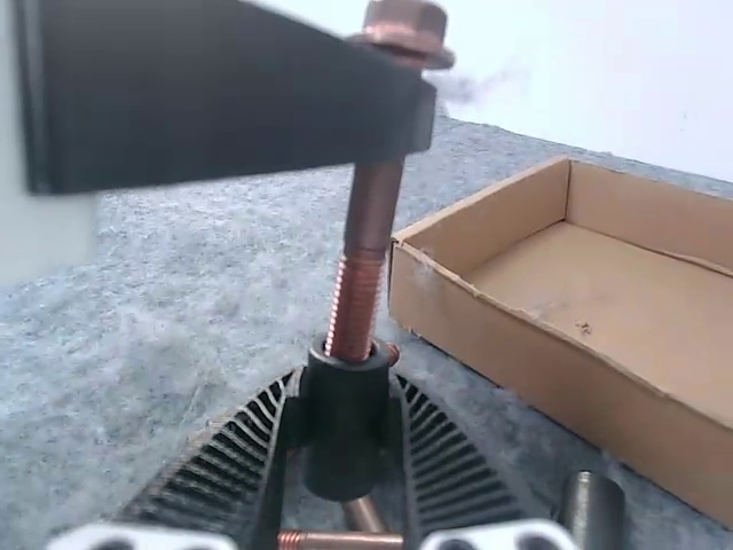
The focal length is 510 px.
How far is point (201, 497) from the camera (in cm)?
7.9
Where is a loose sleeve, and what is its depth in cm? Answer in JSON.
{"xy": [590, 504], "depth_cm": 16.1}
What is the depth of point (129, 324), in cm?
25.1
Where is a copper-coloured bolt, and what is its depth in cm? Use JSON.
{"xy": [364, 241], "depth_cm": 10.6}
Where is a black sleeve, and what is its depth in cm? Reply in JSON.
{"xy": [345, 430], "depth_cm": 11.2}
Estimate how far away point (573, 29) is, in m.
0.395
